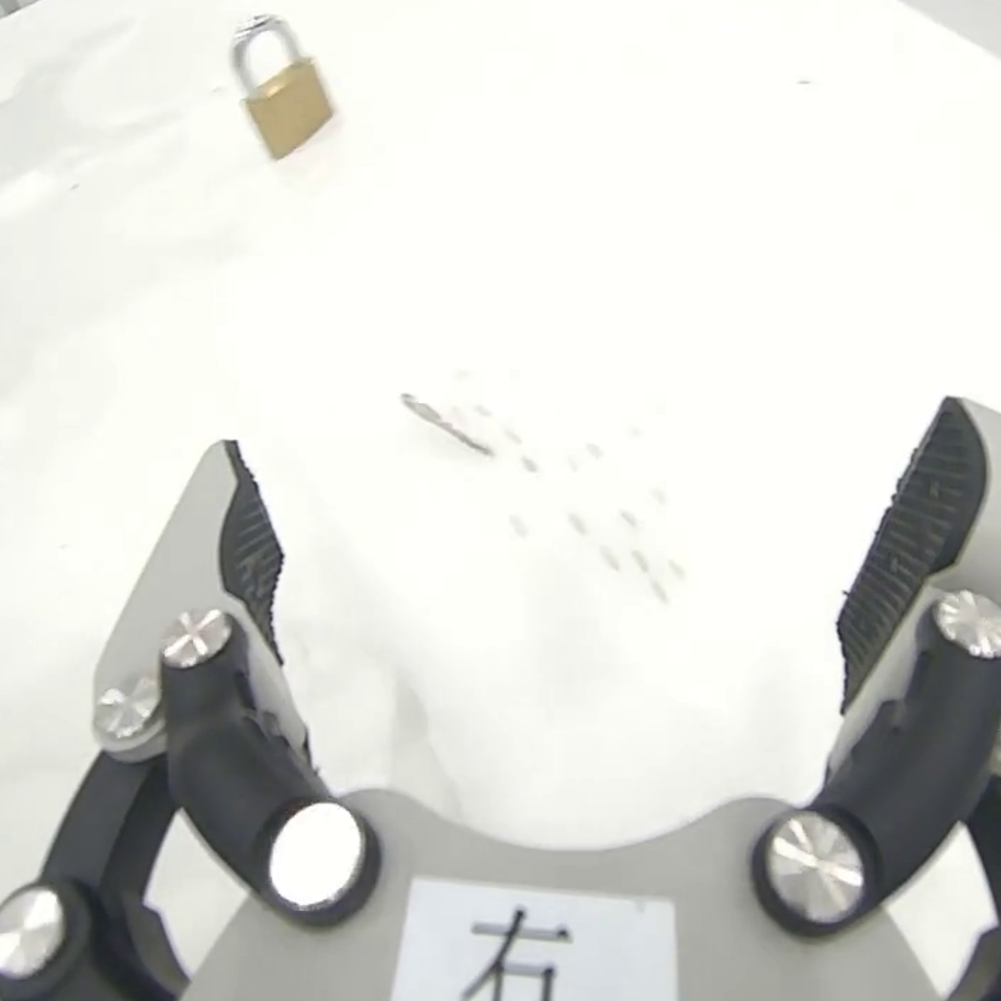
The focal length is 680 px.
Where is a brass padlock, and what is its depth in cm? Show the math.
Pixel: (289, 103)
Endpoints: (245, 99), (314, 65)
Span in the image = √((314 − 245)² + (99 − 65)²) = 77 px
True span ≈ 4.1 cm
Depth = focal length × true span ÷ span in the image = 680 × 4.1 ÷ 77 = 36.2 cm
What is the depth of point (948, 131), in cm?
31.7
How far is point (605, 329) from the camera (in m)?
0.278
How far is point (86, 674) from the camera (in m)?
0.235
